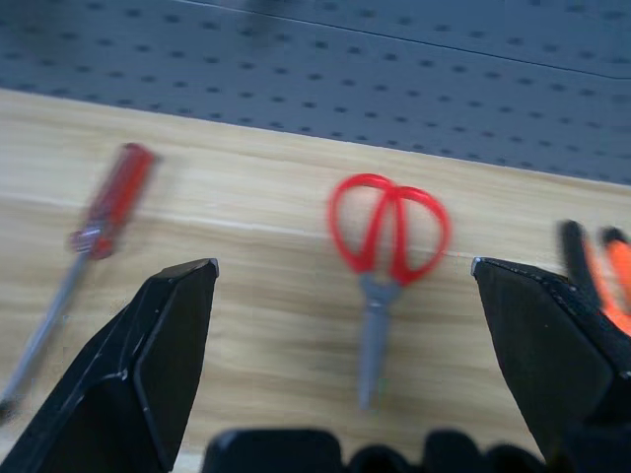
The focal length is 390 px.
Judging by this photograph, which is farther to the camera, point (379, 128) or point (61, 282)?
point (379, 128)

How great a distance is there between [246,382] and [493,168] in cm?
25.5

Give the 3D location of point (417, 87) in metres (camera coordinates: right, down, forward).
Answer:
(0.072, -0.107, 0.274)

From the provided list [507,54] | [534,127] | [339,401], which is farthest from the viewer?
[534,127]

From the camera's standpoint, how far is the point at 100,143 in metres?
0.28

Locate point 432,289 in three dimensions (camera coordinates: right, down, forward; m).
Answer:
(0.075, 0.033, 0.248)

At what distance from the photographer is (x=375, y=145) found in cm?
31.7

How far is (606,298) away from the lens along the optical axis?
0.855 feet

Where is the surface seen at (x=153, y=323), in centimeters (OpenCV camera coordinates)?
(-2.9, 1.5, 6.9)

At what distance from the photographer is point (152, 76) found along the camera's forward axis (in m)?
0.29

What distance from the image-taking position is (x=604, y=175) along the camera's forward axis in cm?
32.4

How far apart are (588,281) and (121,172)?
0.32m

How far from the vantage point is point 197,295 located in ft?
0.29

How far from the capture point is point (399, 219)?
0.27 meters

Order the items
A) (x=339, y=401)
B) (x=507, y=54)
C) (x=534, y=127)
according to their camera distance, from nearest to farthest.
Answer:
(x=339, y=401) → (x=507, y=54) → (x=534, y=127)

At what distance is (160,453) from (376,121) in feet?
0.91

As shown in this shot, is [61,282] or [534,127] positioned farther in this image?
[534,127]

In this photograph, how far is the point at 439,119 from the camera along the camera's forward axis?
0.29 metres

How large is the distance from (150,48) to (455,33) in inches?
8.08

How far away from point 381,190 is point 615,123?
181mm

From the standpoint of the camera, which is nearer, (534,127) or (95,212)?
(95,212)

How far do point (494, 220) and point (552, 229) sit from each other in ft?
0.15

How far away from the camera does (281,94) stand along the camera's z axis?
0.950 feet
